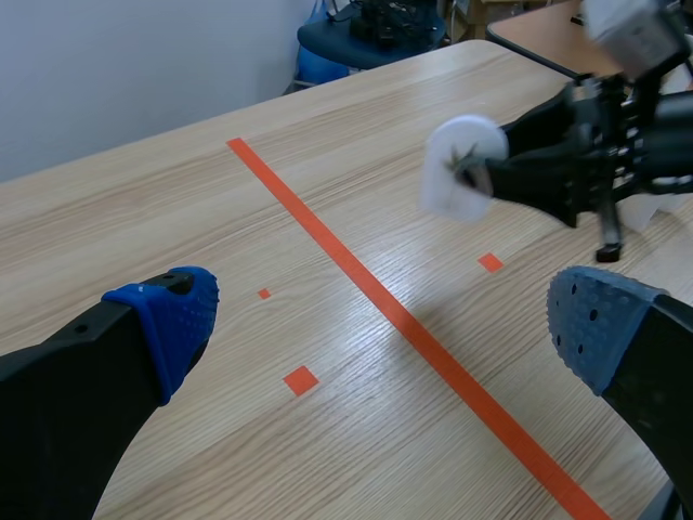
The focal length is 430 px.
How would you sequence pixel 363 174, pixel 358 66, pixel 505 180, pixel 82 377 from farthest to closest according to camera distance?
pixel 358 66, pixel 363 174, pixel 505 180, pixel 82 377

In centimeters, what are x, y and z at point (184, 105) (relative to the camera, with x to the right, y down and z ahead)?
(-52.5, -51.5, 134.1)

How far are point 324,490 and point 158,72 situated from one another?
4.290 ft

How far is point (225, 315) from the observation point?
365mm

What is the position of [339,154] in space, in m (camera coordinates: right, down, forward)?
(-0.013, -0.139, 0.521)

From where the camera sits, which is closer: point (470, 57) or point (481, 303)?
point (481, 303)

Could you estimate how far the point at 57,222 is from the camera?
1.404 feet

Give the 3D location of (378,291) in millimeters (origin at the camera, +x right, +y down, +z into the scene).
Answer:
(26, 22, 387)

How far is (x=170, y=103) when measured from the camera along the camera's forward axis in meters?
1.298

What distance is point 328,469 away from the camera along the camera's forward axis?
0.942 feet

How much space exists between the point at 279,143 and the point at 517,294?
1.091ft

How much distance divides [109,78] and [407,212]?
107.1cm

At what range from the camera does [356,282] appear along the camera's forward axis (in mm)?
393

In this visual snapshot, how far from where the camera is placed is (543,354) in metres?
0.350

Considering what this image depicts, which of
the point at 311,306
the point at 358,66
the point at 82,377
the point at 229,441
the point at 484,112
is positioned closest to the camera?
the point at 82,377

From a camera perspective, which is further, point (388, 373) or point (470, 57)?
point (470, 57)

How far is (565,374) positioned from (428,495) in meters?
0.151

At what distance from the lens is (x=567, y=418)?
0.316 meters

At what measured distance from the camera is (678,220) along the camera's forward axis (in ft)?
1.536

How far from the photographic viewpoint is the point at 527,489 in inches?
11.19

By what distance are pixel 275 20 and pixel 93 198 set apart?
4.385 feet

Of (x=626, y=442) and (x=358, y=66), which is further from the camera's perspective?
(x=358, y=66)

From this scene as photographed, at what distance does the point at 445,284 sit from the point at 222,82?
1.328 meters
